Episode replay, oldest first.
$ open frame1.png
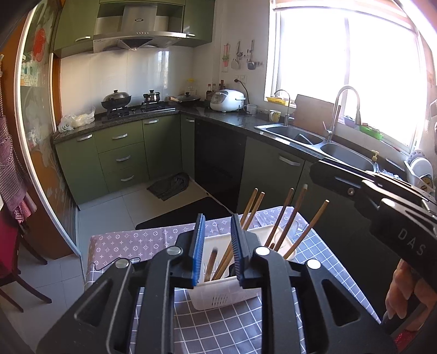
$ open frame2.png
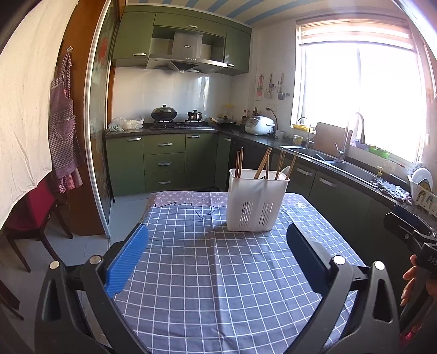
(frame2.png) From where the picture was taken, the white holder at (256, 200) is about 39.6 cm away.
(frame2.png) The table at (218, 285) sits 27.5 cm from the camera.
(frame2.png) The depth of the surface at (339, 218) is 75.7 cm.
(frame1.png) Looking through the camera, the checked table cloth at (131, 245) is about 34.7 cm away.
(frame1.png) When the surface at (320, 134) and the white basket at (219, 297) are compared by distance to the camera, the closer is the white basket at (219, 297).
